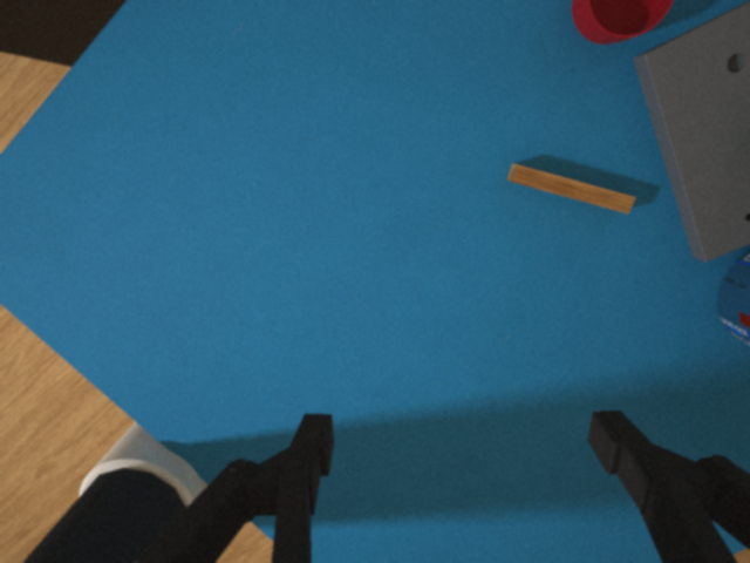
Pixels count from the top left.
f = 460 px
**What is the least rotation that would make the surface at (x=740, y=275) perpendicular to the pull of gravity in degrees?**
90

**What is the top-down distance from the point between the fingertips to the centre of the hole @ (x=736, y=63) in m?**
0.203

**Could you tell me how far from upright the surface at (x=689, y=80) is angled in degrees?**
90

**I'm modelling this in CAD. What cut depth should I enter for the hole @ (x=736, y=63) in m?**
0.005

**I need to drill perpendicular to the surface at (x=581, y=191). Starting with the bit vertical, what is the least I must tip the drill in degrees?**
0

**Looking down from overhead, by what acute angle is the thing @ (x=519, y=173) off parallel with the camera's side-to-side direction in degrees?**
15

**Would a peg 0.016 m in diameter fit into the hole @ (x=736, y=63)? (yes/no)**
No

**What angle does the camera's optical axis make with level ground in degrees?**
72

